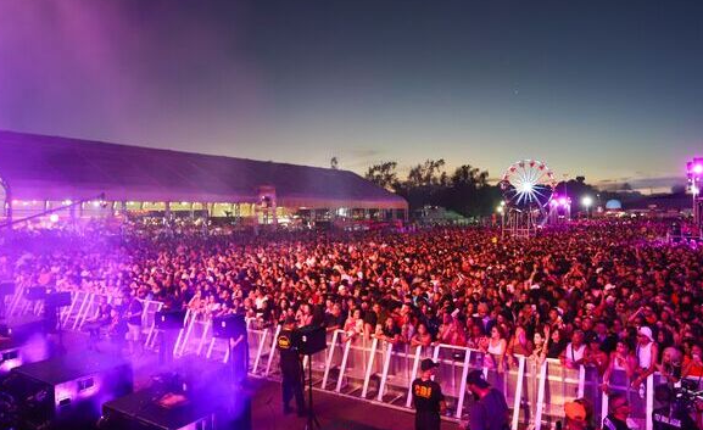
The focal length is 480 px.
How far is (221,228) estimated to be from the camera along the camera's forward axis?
40878 millimetres

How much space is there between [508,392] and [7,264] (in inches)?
788

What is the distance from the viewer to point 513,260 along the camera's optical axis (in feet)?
54.1

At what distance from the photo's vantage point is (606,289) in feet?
35.0

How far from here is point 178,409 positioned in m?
4.64

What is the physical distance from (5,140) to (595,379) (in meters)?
35.6

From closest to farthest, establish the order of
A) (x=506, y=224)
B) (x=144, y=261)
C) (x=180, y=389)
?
(x=180, y=389) → (x=144, y=261) → (x=506, y=224)

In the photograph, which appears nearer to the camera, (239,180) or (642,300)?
(642,300)

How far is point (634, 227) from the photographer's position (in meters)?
39.5

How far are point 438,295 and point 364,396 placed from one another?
15.0 feet

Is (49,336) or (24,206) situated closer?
(49,336)

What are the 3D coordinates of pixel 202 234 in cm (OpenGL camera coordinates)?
(-1005, -139, -3356)

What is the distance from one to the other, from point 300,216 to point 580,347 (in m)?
57.5

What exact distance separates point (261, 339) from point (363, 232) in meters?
30.9

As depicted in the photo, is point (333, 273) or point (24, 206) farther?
point (24, 206)

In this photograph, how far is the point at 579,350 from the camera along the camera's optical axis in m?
6.60

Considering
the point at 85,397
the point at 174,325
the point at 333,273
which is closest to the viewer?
the point at 85,397

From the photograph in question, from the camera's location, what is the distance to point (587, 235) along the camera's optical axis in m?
29.5

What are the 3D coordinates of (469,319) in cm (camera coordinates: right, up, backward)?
(208, -185, -816)

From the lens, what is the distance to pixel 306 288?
11927 millimetres

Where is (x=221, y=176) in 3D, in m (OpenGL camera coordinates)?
(-10.86, 3.23, -41.48)

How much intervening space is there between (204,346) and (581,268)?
10724 mm

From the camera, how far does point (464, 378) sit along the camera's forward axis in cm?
676
